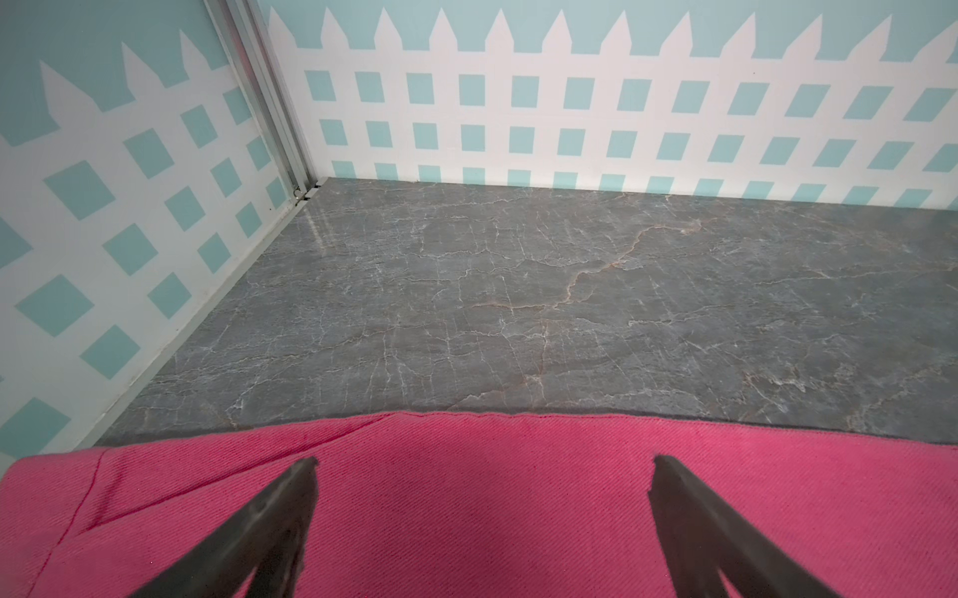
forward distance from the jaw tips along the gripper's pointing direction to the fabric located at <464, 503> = 0.048 metres
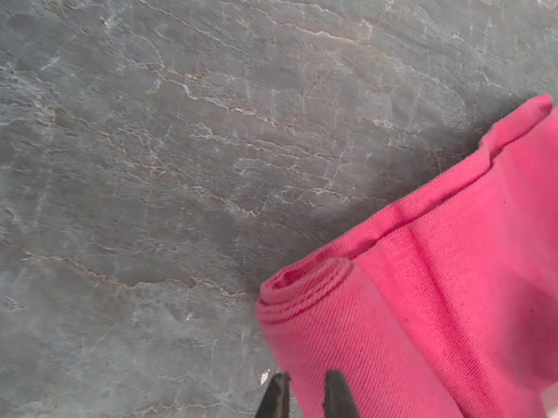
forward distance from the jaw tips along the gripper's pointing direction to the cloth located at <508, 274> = 0.128 metres
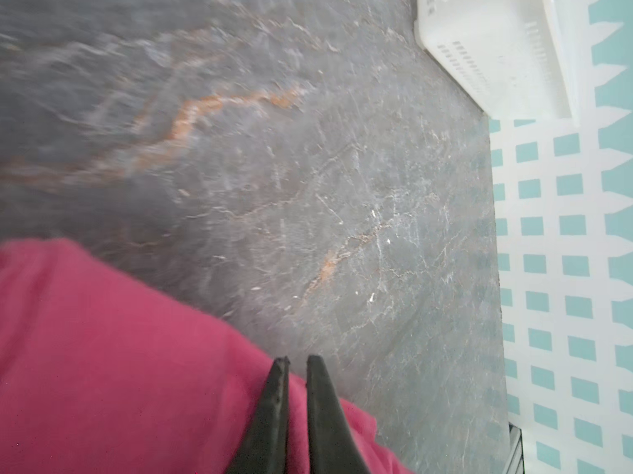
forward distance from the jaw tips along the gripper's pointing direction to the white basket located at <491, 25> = 0.222 metres
